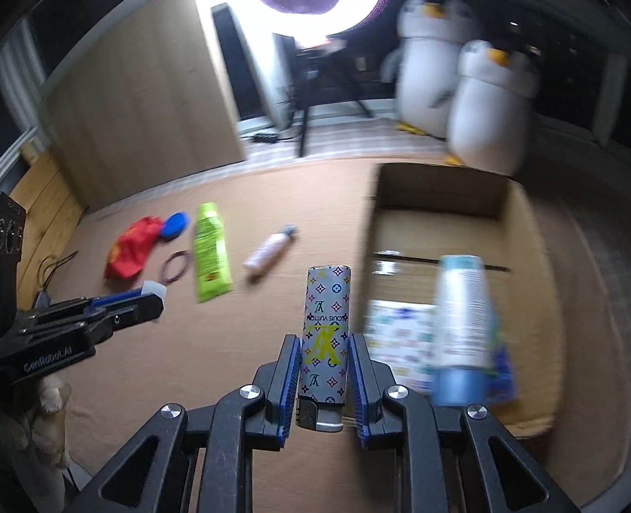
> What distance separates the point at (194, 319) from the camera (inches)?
11.2 in
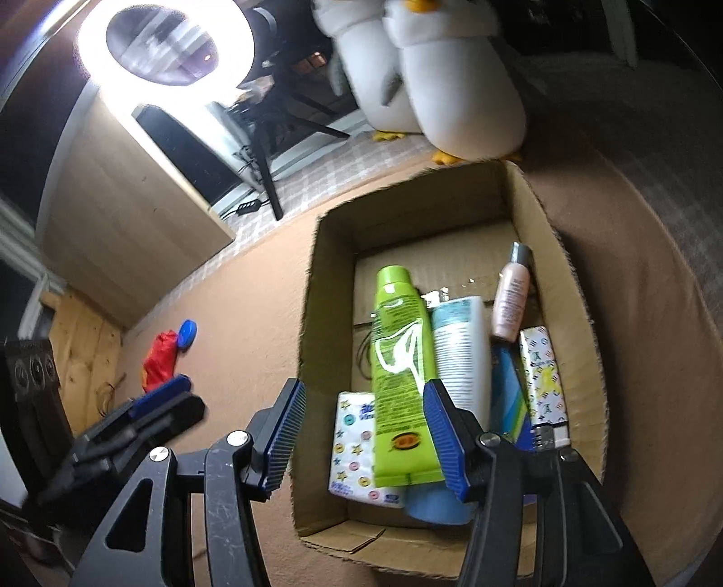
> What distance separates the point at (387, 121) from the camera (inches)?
12.8 in
